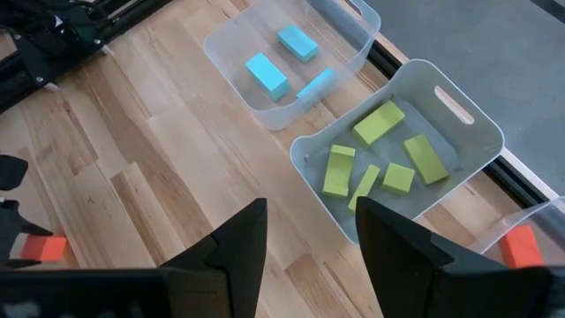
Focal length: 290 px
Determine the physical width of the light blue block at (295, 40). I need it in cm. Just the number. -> 3.3
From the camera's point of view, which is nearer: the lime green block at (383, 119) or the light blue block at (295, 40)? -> lime green block
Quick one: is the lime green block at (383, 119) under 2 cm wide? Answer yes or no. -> no
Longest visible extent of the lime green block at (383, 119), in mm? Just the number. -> 66
